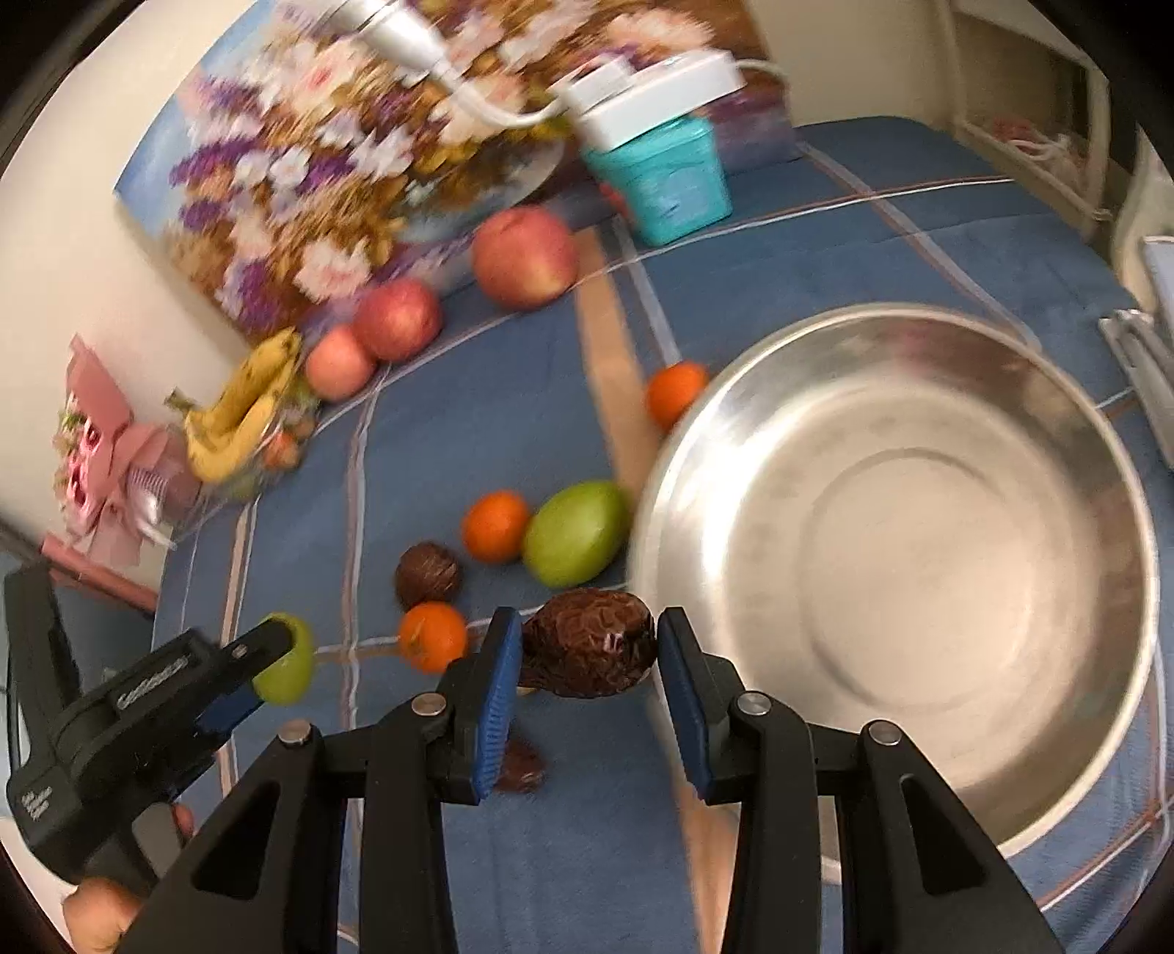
**will need to grip the green fruit near (577, 534), how wide is it
Answer in millimetres. No need to be exact.**
roughly 52 mm

**depth from camera for the green fruit near (577, 534)
Answer in millimetres. No need to be exact.**
185 mm from the camera.

